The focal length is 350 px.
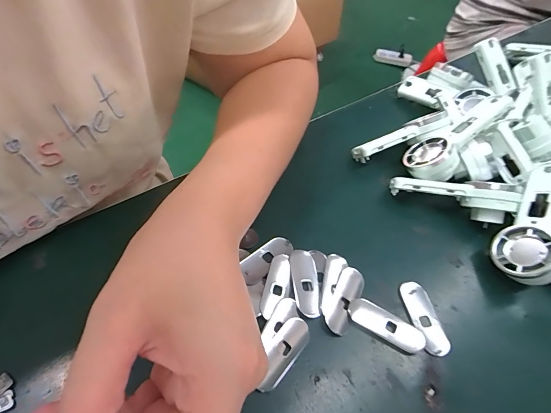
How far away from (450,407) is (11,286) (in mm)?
292

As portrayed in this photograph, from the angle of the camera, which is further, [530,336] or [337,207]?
[337,207]

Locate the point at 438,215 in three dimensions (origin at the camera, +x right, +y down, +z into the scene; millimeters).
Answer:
(140, 8, 316)

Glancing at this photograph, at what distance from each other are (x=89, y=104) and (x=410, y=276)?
9.83 inches

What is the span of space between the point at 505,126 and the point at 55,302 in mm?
382

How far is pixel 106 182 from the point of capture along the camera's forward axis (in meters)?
0.237

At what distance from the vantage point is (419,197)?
32.0 centimetres

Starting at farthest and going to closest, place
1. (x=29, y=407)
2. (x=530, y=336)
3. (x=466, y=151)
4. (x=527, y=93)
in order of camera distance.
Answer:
(x=527, y=93) > (x=466, y=151) > (x=530, y=336) > (x=29, y=407)

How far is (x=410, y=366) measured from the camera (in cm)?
23.3

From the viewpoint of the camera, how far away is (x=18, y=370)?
7.77 inches

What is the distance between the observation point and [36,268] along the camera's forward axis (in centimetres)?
23.2

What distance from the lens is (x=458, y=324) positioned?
25.3 cm

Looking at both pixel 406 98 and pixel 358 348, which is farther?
pixel 406 98

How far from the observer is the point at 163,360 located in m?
0.118

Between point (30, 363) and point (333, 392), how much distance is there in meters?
0.189

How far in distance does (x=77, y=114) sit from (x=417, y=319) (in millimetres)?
258

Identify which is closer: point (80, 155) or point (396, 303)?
point (80, 155)

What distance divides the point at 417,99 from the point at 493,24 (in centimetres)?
57.5

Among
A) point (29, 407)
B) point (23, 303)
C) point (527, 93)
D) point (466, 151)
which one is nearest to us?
point (29, 407)

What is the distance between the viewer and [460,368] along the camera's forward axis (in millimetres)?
236

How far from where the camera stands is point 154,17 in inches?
8.10

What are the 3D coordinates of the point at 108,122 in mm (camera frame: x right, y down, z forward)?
(-105, -53, 209)

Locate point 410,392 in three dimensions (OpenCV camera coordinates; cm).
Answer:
(8.2, 11.4, 22.3)
